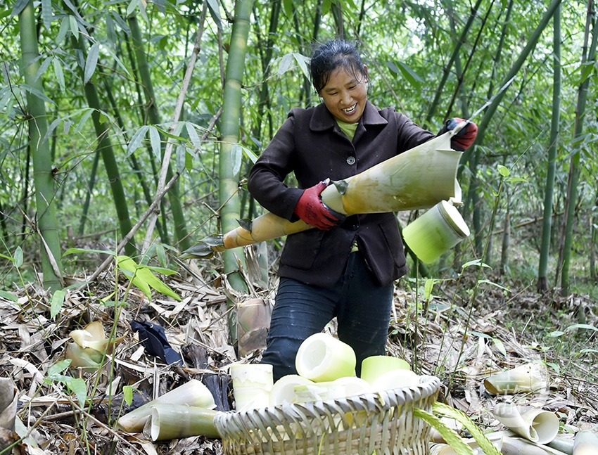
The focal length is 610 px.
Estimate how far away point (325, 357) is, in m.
1.50
